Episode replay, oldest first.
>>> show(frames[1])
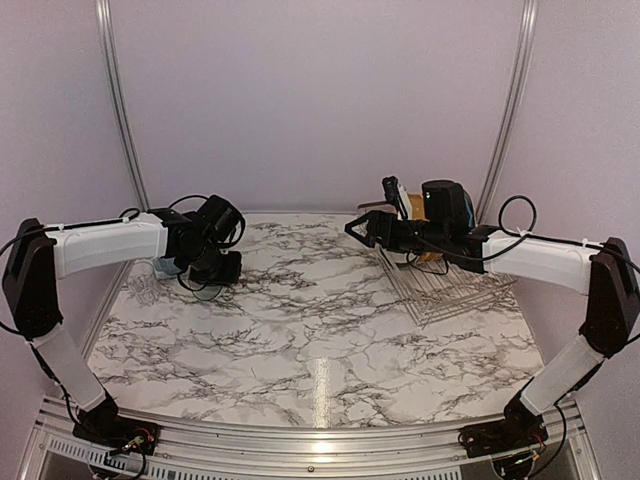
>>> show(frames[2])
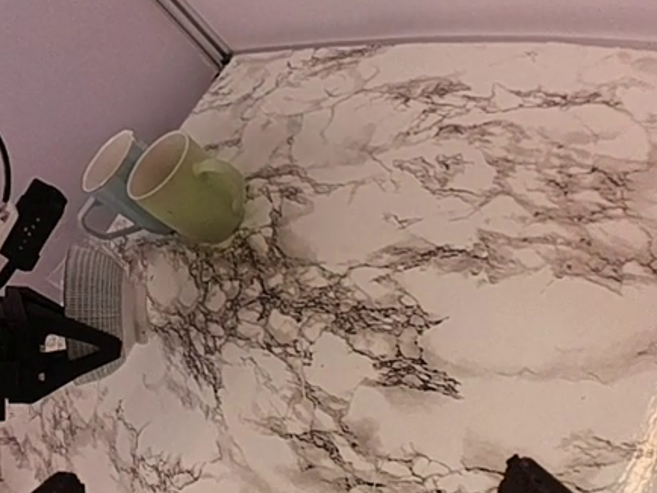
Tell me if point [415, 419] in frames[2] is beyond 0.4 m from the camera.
no
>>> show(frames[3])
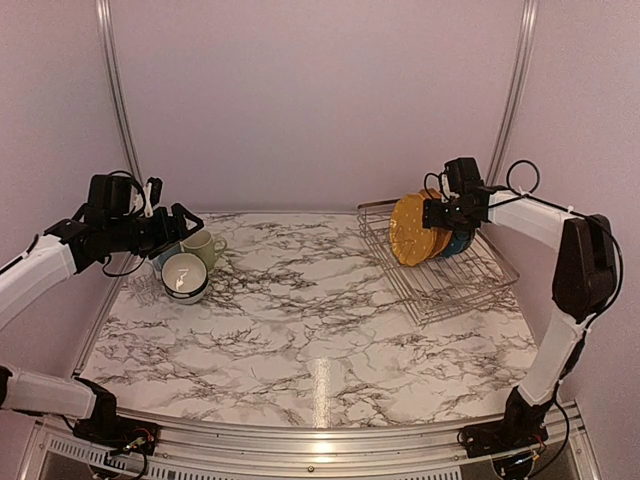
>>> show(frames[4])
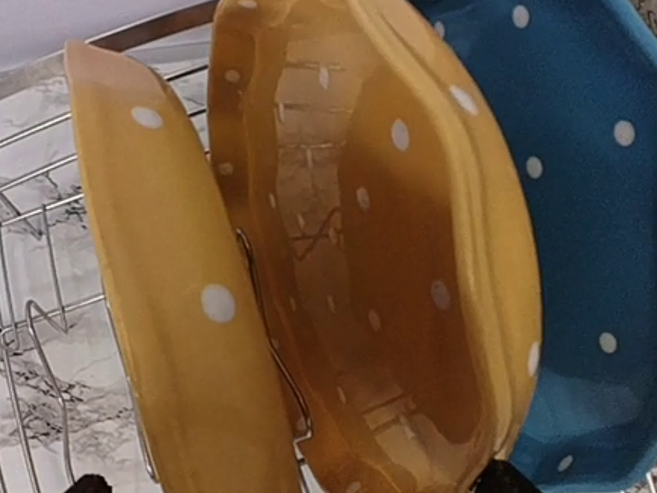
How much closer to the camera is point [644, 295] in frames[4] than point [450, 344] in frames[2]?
0.206 m
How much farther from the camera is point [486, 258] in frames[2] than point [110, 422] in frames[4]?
0.107 m
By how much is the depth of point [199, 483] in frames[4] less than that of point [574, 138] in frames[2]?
0.289 m
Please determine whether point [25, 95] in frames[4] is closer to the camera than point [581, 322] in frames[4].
no
